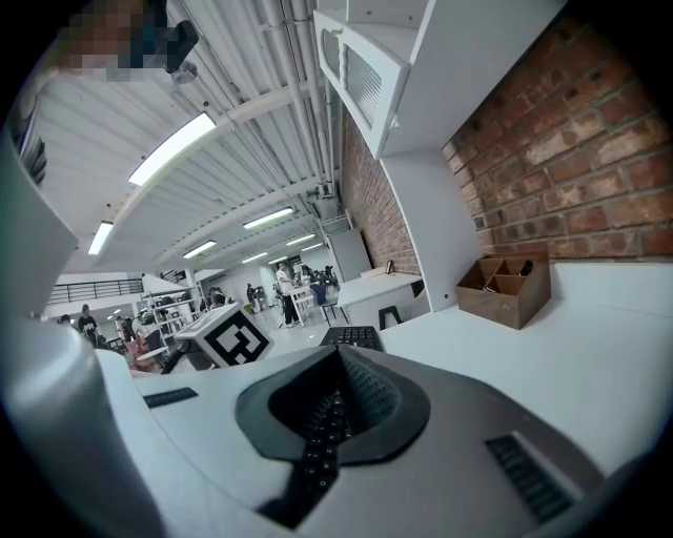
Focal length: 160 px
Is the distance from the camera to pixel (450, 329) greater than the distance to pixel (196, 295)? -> no
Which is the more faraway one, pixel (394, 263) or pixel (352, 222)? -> pixel (352, 222)
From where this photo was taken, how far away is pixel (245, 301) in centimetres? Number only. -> 416
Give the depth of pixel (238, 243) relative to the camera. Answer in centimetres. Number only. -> 401
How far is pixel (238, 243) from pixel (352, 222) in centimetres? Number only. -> 325
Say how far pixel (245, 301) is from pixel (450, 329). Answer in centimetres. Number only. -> 491
